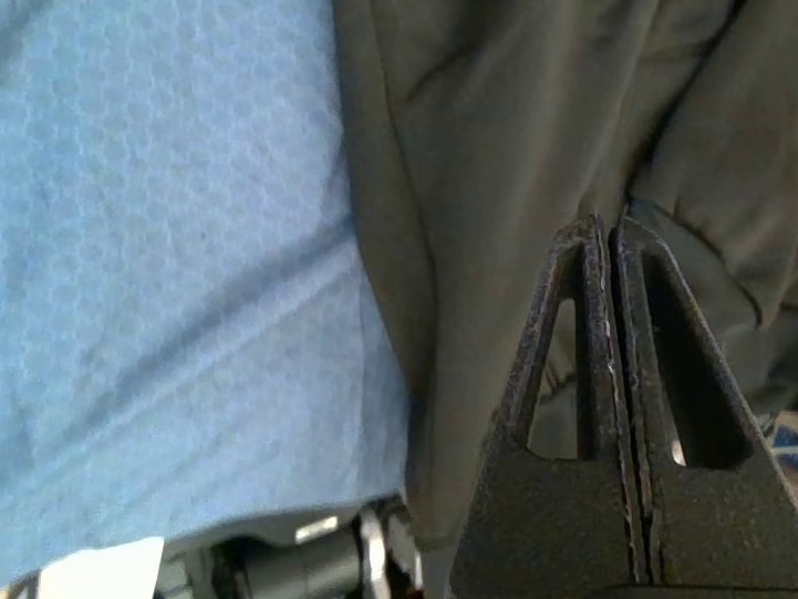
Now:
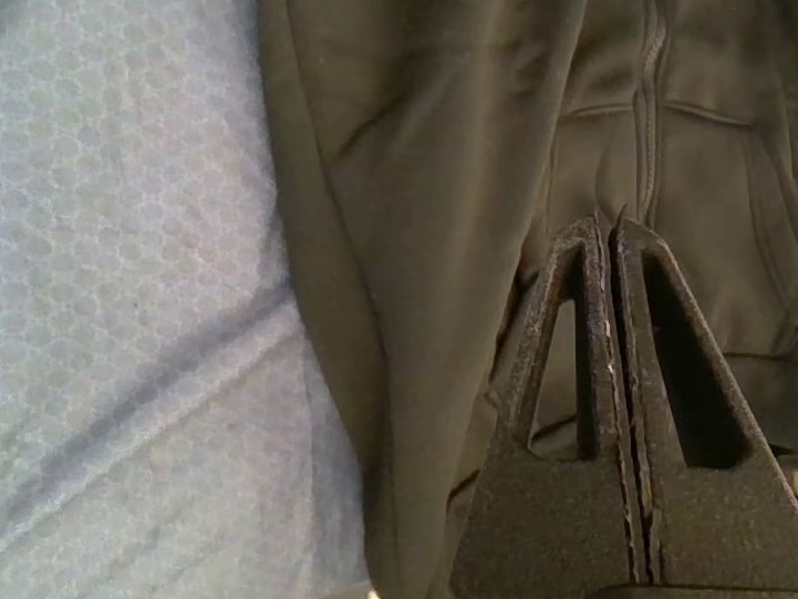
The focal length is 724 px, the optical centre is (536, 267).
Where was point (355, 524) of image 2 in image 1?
[400, 442]
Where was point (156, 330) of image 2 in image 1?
[222, 261]
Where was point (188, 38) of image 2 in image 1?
out of view
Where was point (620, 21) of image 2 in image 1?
out of view
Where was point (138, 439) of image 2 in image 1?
[203, 361]
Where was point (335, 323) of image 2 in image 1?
[392, 266]
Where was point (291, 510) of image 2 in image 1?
[341, 428]
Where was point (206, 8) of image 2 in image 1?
out of view
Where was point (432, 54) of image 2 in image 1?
out of view
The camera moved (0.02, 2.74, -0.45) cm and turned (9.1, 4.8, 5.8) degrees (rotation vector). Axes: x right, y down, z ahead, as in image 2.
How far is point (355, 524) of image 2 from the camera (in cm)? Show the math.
Same point in image 1: (400, 442)
Lens distortion: small
Without the rotation = (400, 442) rotated by (-9.1, -4.8, -5.8) degrees = (353, 592)
Disparity in y = 592 - 524 = 68 px
Pixels from centre = 592 - 267 = 325 px
Depth = (focal length * move down - pixels from centre * move ahead) / disparity = (724 * 2.74 - 325 * (-0.45)) / 68 = (1983.76 - (-146.25)) / 68 = 2130.01 / 68 = 31.3 cm
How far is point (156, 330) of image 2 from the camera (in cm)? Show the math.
Same point in image 1: (222, 261)
Lens distortion: small
Without the rotation = (222, 261) rotated by (-9.1, -4.8, -5.8) degrees = (149, 416)
Disparity in y = 416 - 330 = 86 px
Pixels from centre = 416 - 267 = 149 px
Depth = (focal length * move down - pixels from centre * move ahead) / disparity = (724 * 2.74 - 149 * (-0.45)) / 86 = (1983.76 - (-67.05)) / 86 = 2050.81 / 86 = 23.8 cm
